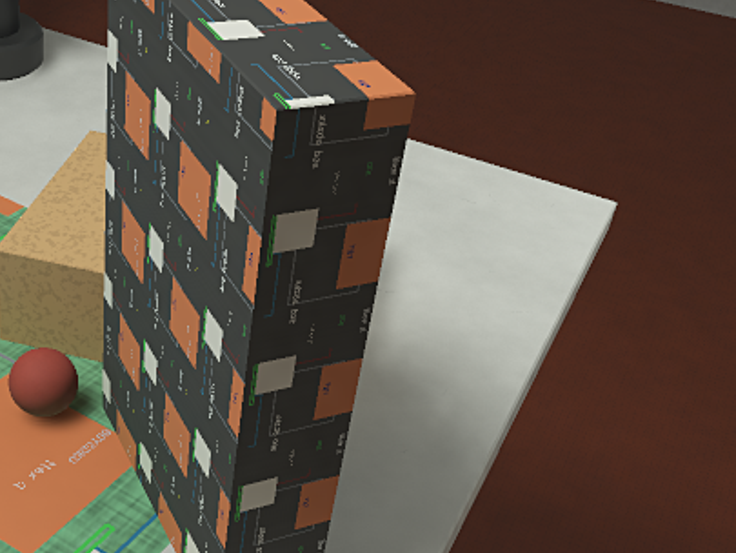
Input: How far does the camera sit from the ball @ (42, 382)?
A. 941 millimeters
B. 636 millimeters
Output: B. 636 millimeters
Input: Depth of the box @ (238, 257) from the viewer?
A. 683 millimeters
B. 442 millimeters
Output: B. 442 millimeters
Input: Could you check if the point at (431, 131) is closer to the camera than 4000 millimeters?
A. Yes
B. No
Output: A. Yes
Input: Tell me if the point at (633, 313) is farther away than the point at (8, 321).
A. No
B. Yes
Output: B. Yes
